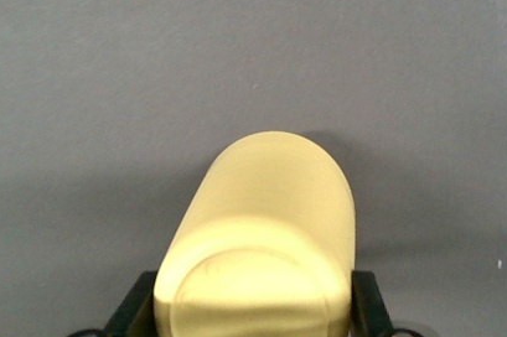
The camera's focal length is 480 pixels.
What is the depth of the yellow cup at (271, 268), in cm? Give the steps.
Actual size ≈ 5.5 cm
Opposite edges: (163, 259), (350, 275)
Size in the image = √((350 − 163)² + (275 − 259)²) = 188 px
Distance = focal length × actual size / size in the image = 480 × 5.5 / 188 = 14.0 cm
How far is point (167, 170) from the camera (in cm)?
24.2
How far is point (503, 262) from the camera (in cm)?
23.4
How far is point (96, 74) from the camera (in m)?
0.238
